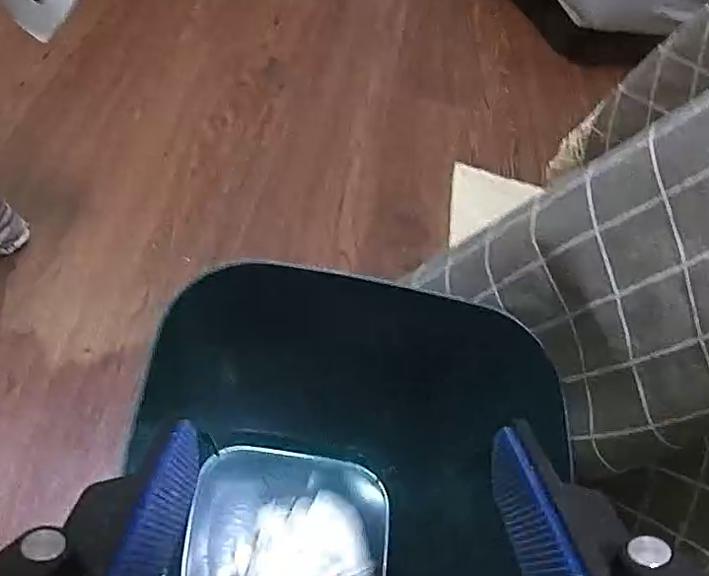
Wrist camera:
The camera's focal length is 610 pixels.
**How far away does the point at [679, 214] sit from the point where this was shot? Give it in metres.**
0.238 m

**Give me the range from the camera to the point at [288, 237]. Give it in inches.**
27.2 in

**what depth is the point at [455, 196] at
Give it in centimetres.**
77.8 cm

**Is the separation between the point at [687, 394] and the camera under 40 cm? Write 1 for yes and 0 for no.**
1

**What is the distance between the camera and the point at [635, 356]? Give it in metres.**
0.262 m

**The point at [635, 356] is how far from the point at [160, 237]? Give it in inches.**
20.9 in

